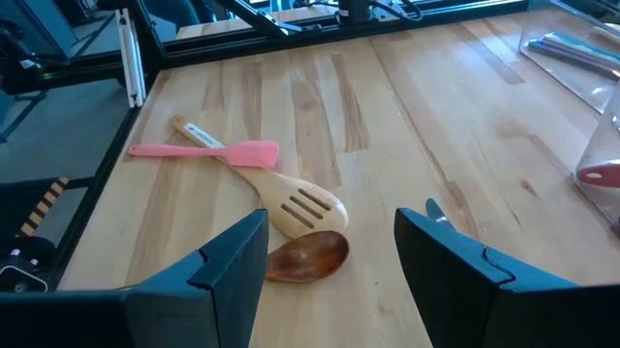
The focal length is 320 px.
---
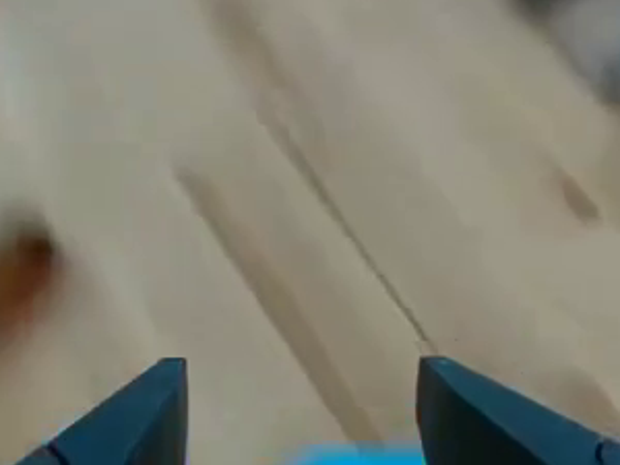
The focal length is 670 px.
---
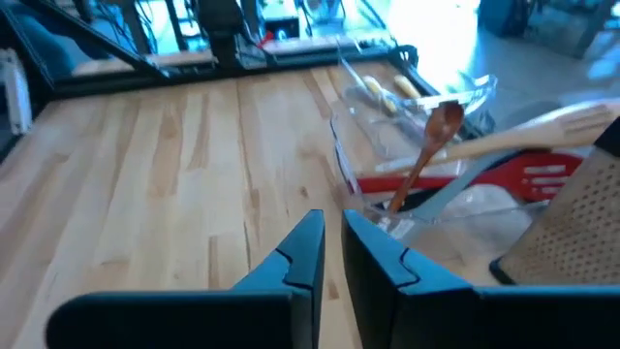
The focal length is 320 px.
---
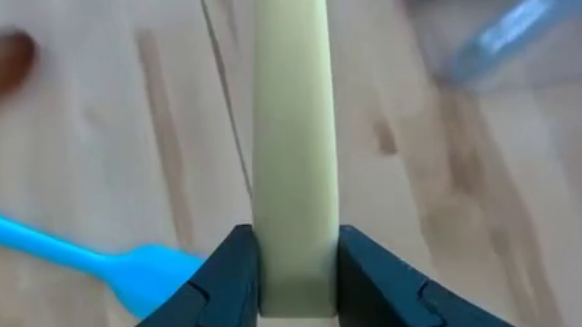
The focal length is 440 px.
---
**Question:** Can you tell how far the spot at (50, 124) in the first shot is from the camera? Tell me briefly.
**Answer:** Maybe 204.6 centimetres.

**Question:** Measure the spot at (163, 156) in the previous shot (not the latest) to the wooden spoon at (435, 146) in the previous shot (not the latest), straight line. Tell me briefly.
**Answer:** Around 39.6 centimetres, point to point.

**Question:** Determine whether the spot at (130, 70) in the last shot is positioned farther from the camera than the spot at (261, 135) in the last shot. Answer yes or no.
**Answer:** yes

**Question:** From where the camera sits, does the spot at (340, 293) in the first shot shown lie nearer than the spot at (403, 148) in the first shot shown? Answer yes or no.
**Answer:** yes

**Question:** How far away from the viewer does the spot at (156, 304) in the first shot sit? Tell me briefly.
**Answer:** I'd estimate 3.8 centimetres.

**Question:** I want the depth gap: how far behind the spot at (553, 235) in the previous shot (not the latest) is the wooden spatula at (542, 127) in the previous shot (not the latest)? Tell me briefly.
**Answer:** 5.5 centimetres, approximately.

